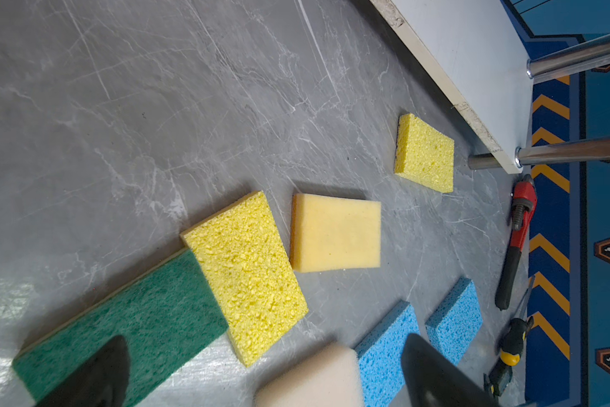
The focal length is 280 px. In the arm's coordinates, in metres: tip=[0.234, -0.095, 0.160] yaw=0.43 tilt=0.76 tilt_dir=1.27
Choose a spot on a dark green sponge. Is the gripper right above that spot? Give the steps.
Dark green sponge: at (135, 326)
Spot straight below the gripper: (173, 278)
Offset right in the image ~ -0.024 m
Offset up in the image ~ -0.028 m
Image right, in the arm's axes = (cos(yaw), sin(yaw)) = (cos(0.43), sin(0.43)) = (0.909, 0.417)
Image up, in the arm's axes = (-sin(yaw), cos(yaw)) = (-0.417, 0.909)
Move = offset right * image right + offset up * image up = -0.024 * (0.909, 0.417) + (-0.028) * (-0.417, 0.909) = (-0.010, -0.035) m
Target = tip + move = (0.234, -0.095) + (-0.010, -0.035) = (0.224, -0.130) m
Length of the move = sqrt((-0.010)**2 + (-0.035)**2) = 0.036 m
Lined up (within 0.02 m)? 0.036 >= 0.02, so no
